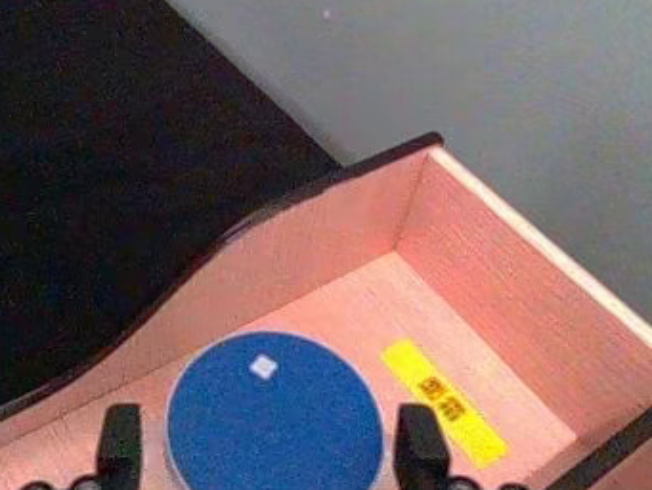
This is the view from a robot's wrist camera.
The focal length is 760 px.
The distance of the blue-lidded jar at (270, 437) from the spot at (580, 445) is about 4.9 inches.
The z-distance from the camera to the blue-lidded jar at (270, 437) is 6.9 inches.
From the lens, the spot at (580, 445) is about 10.1 inches away.
The spot at (121, 152) lies at roughly 17.2 inches from the camera.
In camera coordinates, the spot at (624, 489) has a depth of 10.1 inches.
The spot at (140, 385) and the spot at (60, 211) differ in depth, and the closer of them is the spot at (140, 385).
